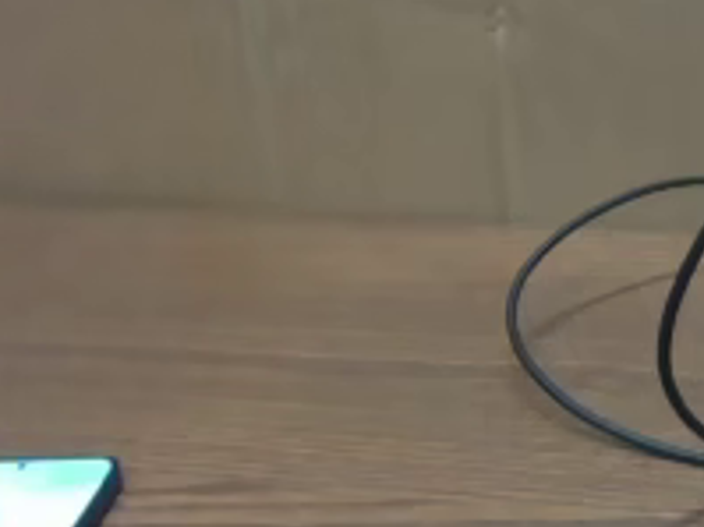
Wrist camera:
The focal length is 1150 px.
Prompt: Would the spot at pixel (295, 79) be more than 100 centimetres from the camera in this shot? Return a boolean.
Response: False

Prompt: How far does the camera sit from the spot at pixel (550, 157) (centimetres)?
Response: About 62.8 centimetres from the camera.

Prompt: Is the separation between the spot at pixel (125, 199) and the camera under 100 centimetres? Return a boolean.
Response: True

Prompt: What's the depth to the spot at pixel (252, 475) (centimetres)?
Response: Maybe 46.0 centimetres.

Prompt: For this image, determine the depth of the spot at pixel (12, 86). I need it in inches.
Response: The spot at pixel (12, 86) sits about 29.4 inches away.

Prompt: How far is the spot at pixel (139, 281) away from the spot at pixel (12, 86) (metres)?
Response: About 0.179 metres apart.

